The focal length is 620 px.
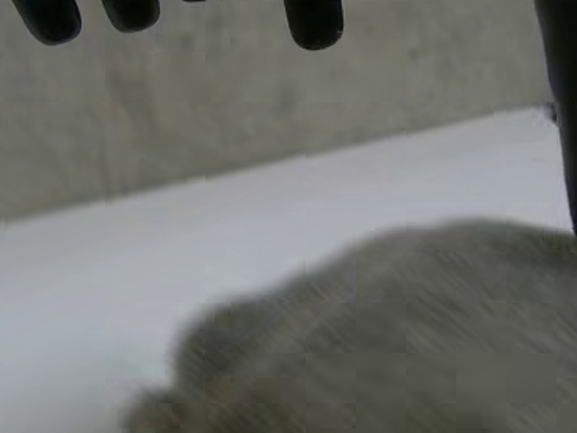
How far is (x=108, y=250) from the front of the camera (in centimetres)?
52.0

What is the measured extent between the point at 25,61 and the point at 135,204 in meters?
0.169

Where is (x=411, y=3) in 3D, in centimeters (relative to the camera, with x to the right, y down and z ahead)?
(16.1, -27.8, 78.4)

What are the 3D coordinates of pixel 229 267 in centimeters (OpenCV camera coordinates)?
(-4.5, 3.8, 47.4)

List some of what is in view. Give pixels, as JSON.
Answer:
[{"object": "cloth", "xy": [463, 397]}]

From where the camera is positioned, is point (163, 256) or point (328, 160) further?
point (328, 160)

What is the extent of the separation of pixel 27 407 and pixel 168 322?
0.098 m

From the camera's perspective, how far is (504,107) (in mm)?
906

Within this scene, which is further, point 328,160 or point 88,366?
point 328,160

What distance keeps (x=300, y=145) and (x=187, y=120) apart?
0.148 metres

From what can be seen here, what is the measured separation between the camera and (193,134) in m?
0.676

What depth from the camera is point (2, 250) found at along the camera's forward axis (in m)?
0.537

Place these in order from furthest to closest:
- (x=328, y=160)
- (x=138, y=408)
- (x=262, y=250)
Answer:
(x=328, y=160) → (x=262, y=250) → (x=138, y=408)

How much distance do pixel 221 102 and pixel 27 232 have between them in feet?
0.802

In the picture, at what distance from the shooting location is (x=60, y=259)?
0.510 metres

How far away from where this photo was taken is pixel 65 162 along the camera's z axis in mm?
614

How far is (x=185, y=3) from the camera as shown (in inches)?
25.15

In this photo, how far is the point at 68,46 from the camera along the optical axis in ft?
1.942
